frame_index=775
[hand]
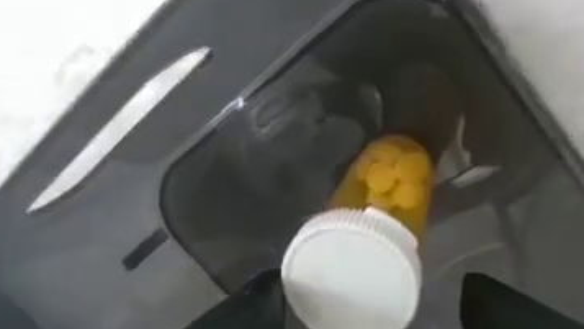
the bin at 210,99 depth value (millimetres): 173
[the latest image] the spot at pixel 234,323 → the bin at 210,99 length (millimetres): 105
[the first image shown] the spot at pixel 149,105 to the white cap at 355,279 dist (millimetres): 108
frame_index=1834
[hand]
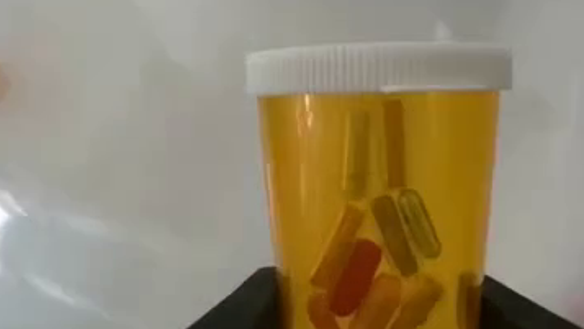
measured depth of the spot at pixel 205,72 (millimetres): 340
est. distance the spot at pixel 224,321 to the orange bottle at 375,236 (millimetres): 26
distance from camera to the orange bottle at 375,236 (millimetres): 80
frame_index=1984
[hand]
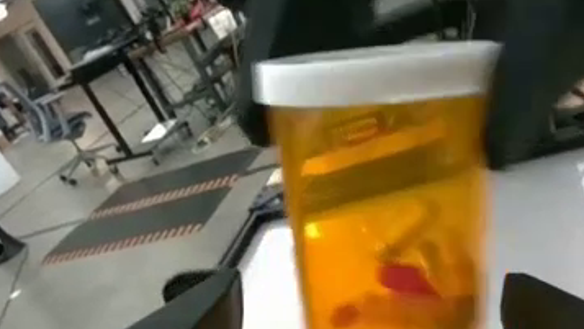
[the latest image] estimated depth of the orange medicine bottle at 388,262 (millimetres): 96
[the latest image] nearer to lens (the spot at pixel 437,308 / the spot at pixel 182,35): spot at pixel 437,308
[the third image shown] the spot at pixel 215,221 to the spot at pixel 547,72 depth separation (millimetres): 2834
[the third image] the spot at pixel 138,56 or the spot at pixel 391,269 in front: spot at pixel 391,269
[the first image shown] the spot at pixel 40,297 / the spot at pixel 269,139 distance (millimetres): 131
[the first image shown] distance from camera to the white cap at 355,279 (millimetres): 100
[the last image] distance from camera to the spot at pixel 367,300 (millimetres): 99
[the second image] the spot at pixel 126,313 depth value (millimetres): 289
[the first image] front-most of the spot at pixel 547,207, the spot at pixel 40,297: spot at pixel 547,207
